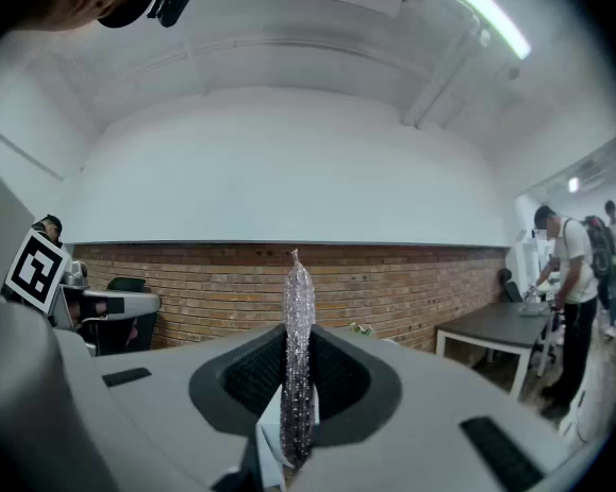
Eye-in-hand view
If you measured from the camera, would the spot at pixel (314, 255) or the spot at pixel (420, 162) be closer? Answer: the spot at pixel (314, 255)
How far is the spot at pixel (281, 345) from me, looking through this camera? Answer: about 9.1 centimeters
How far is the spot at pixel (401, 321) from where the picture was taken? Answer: about 105.4 centimeters
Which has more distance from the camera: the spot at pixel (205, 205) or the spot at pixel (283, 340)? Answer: the spot at pixel (205, 205)
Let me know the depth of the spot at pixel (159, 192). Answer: about 85.5 centimeters
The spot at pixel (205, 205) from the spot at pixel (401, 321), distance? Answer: about 157.9 centimeters
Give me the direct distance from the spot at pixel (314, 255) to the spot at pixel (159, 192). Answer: about 119.9 centimeters
